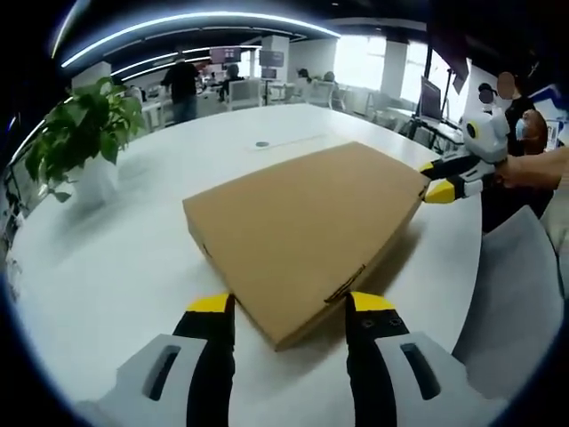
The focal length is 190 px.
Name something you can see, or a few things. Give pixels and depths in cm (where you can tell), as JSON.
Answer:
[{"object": "white table", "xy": [116, 267]}, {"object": "shoe box", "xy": [307, 233], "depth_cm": 13.0}]

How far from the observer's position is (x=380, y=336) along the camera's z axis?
60mm

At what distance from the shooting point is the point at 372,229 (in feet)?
0.445

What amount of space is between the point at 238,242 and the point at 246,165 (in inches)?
12.41

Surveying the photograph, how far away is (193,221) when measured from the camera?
14.0 cm

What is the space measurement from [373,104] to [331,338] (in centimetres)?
524.2

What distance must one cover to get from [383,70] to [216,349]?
5.577 meters

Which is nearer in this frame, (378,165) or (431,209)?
(378,165)

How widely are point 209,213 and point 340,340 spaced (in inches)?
6.87

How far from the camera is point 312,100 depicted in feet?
8.762

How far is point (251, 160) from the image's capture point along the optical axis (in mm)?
428

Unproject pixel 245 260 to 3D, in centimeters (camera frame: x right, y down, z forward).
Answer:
(-2.9, 3.1, 11.5)

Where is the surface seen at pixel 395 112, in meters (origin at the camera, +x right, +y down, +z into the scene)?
(1.295, -1.240, 1.843)

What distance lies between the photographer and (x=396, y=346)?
5.0cm

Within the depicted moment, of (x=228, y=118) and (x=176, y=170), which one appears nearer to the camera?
(x=176, y=170)

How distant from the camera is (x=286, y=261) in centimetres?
11.3

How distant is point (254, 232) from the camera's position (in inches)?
5.12

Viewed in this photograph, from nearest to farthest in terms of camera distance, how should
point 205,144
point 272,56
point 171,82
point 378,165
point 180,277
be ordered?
point 180,277, point 378,165, point 205,144, point 171,82, point 272,56
